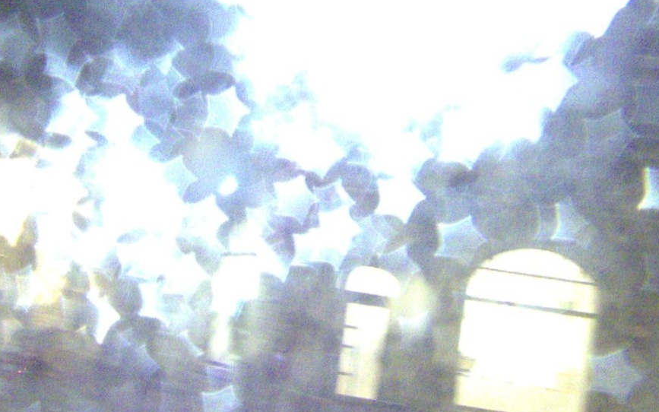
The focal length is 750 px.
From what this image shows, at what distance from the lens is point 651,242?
13323 mm

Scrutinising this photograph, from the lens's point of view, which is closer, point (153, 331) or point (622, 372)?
point (153, 331)

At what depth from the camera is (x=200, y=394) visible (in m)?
14.0

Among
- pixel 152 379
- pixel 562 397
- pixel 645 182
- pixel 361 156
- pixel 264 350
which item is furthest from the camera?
pixel 562 397

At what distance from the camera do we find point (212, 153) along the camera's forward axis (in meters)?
15.7

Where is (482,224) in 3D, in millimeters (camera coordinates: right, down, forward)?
(2484, 329, 13064)

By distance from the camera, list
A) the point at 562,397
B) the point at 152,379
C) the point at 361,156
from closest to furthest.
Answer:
the point at 361,156, the point at 152,379, the point at 562,397

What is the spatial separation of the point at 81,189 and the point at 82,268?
2.22 meters

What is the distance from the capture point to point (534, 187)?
13.2m

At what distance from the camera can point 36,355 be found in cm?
917

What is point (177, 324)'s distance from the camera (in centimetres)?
1552

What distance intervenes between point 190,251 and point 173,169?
324 inches

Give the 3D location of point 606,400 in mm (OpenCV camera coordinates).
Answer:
(4531, 3121, 12890)

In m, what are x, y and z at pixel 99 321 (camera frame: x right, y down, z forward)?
(-6.07, 2.88, 18.99)

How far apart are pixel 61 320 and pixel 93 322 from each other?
3565 mm

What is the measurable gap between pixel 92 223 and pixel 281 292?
10289mm

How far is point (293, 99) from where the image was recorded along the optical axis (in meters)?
2.87

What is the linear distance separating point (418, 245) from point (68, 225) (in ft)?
41.1

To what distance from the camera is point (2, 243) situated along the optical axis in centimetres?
2432

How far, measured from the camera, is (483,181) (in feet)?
43.2

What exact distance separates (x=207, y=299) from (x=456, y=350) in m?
4.96

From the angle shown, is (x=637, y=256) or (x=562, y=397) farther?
(x=562, y=397)

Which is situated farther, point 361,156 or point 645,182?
point 645,182
